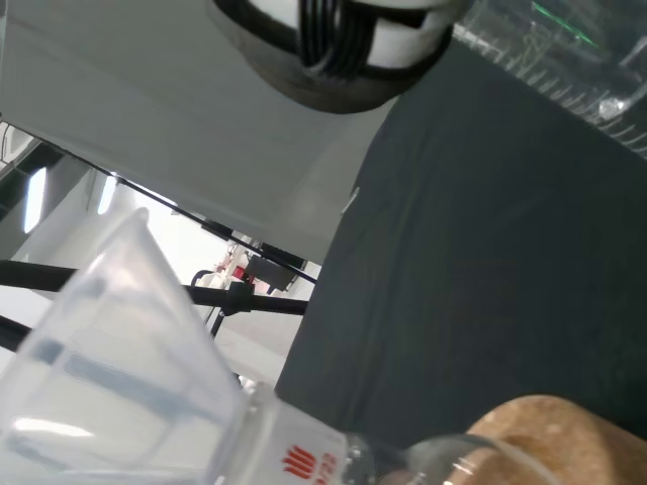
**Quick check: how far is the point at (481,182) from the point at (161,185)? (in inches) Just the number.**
72.8

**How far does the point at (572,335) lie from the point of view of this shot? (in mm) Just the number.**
199

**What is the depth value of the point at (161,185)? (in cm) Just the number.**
208.3

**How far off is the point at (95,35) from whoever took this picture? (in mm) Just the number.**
1727

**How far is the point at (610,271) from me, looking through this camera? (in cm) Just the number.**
19.8

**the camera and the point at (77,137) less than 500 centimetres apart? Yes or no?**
yes

